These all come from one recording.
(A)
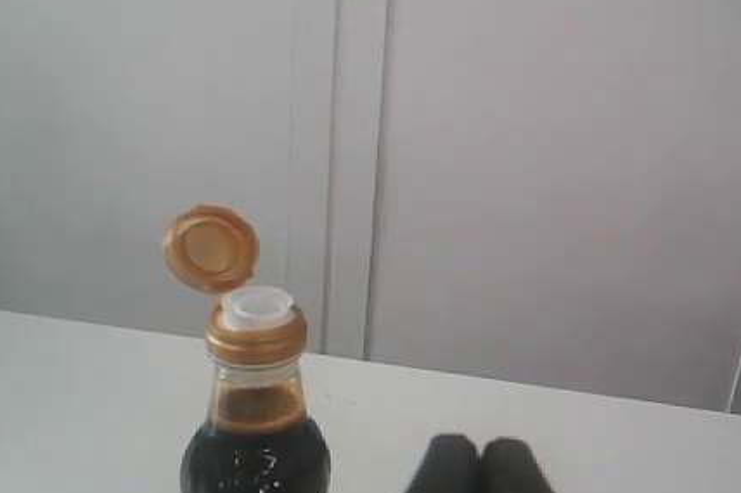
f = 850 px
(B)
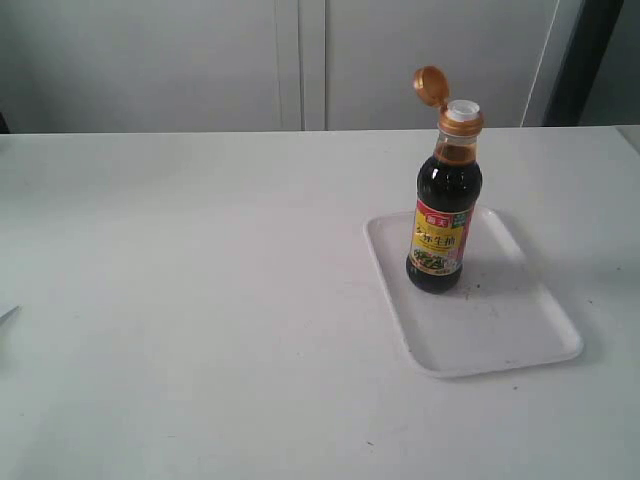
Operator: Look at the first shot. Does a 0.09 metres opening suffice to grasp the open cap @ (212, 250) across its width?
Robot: yes
